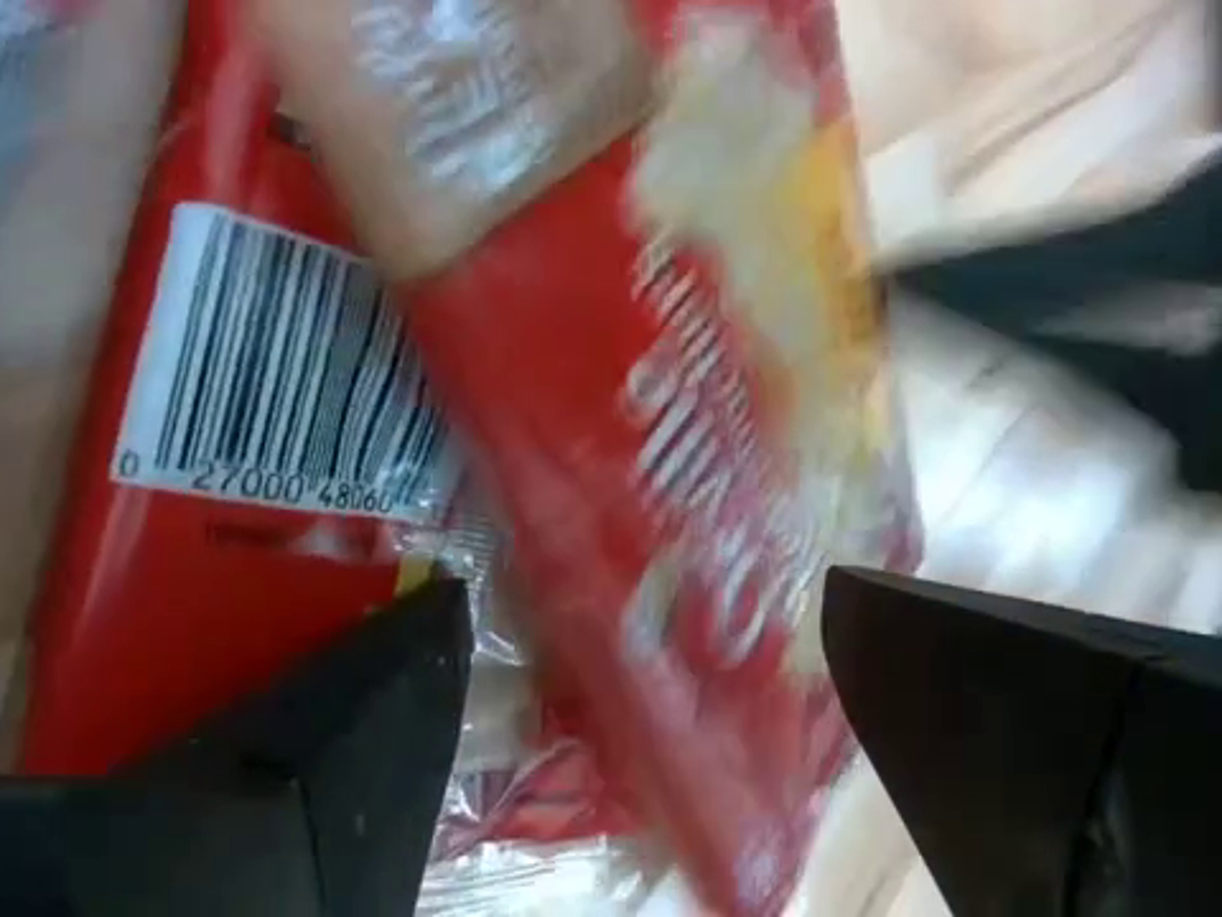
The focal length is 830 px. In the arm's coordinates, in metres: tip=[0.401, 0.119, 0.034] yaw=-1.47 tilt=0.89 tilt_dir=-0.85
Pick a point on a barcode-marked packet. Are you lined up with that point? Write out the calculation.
Barcode-marked packet: pixel (281, 370)
Going straight down, the gripper lands at: (618, 609)
Error right in the picture ~ -0.044 m
Error up in the picture ~ 0.028 m
Picture right, in the arm's axes = (cos(yaw), sin(yaw)) = (cos(-1.47), sin(-1.47)) = (0.101, -0.995)
Picture up, in the arm's axes = (-sin(yaw), cos(yaw)) = (0.995, 0.101)
Move = error right * picture right + error up * picture up = -0.044 * (0.101, -0.995) + 0.028 * (0.995, 0.101) = (0.023, 0.047) m
Target = tip + move = (0.401, 0.119) + (0.023, 0.047) = (0.424, 0.166) m
Distance to move = sqrt(0.023**2 + 0.047**2) = 0.052 m
Lined up (within 0.02 m)? 0.052 >= 0.02, so no
